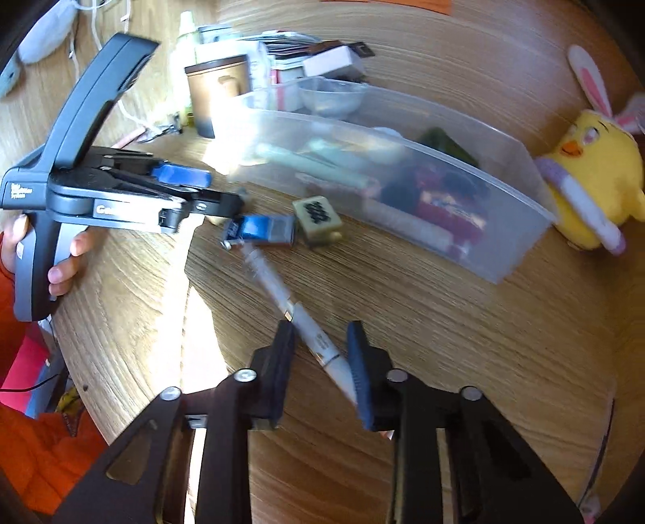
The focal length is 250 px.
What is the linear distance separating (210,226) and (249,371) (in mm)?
137

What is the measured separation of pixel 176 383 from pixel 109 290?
0.327 ft

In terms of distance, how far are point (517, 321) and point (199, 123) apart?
0.413 meters

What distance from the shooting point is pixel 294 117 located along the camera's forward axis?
0.457ft

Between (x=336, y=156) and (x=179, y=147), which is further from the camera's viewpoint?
(x=179, y=147)

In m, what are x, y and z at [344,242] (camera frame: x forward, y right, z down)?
(0.173, 0.018, -0.017)

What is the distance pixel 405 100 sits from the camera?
0.215 metres

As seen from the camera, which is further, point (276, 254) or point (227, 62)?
point (227, 62)

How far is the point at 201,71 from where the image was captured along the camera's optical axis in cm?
20.7

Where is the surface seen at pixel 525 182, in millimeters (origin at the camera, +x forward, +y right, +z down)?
(145, 172, -70)

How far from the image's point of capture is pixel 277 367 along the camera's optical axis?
8.3 centimetres

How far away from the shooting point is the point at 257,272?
0.511 ft

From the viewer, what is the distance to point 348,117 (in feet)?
0.877

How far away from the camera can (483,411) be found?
56 mm

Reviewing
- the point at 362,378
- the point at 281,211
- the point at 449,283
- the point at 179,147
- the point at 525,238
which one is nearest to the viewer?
the point at 362,378

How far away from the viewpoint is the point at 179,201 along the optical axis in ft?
0.370

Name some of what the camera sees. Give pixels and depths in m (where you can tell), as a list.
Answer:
- yellow chick plush [597,173]
- clear plastic bin [504,226]
- white pen [306,331]: 0.128 m
- mahjong tile [317,214]: 0.167 m
- blue box [262,230]: 0.165 m

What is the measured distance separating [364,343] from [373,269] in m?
0.069
